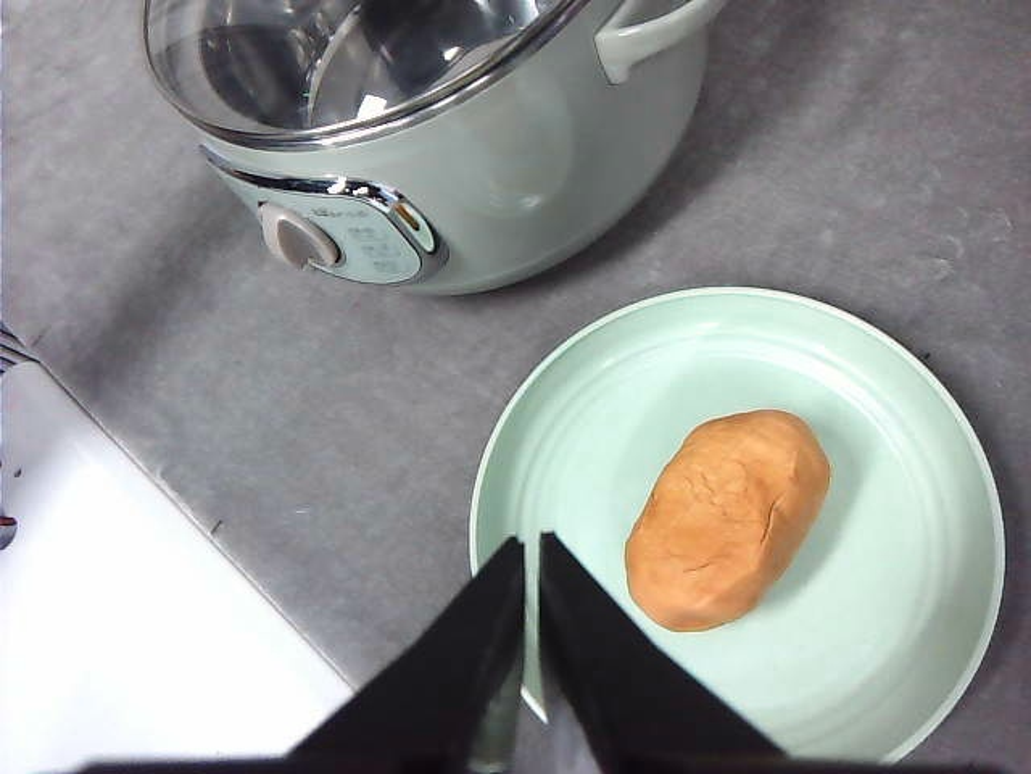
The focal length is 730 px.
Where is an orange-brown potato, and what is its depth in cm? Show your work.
Pixel: (725, 516)
Edges: (660, 624), (789, 414)
Apparent size = √((789 - 660)² + (624 - 414)²) = 246 px
Physical size ≈ 8.8 cm
Distance from the camera = focal length × physical size / apparent size = 730 × 8.8 / 246 = 26.1 cm
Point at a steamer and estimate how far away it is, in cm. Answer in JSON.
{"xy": [437, 145], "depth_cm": 27.5}
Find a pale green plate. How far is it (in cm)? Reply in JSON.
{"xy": [902, 420], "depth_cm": 28.9}
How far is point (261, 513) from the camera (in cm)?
38.3
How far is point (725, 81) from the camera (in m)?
0.390
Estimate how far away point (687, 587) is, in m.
0.250
